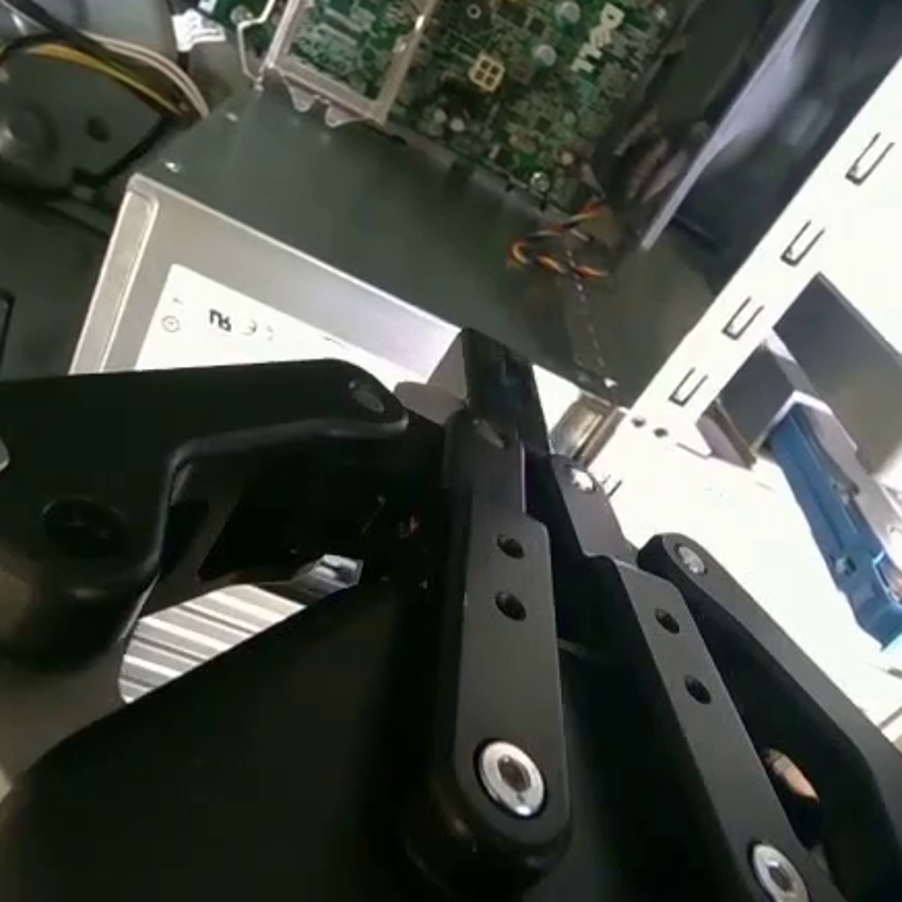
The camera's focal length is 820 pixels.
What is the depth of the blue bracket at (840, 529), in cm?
30.4
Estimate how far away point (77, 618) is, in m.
0.066
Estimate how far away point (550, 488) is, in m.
0.120
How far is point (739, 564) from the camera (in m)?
0.469
